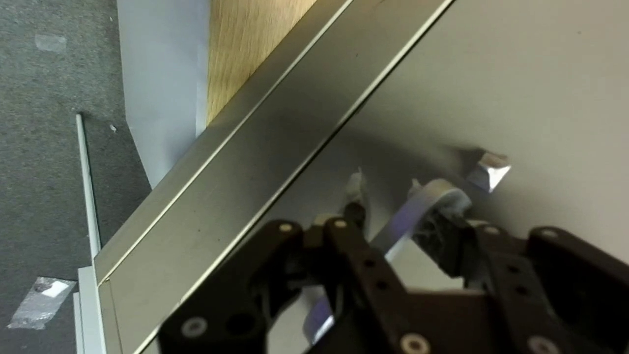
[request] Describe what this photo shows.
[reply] A dark gripper with visible screws reaches in from the bottom edge, in front of a smooth grey surface with a small shiny metal piece on it. A strip of light wood and a pale panel are at the top, and a grey floor with a thin pale rod and a clear plastic packet is on the left.
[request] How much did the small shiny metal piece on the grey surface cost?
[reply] Can't tell from the photo.
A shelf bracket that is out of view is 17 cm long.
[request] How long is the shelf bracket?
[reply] The shelf bracket is 17 cm long.
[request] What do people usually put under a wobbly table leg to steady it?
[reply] A folded piece of card
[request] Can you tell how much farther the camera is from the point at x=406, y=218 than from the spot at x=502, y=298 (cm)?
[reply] Approximately 6.0 centimeters.
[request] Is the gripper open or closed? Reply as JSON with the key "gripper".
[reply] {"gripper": "open"}
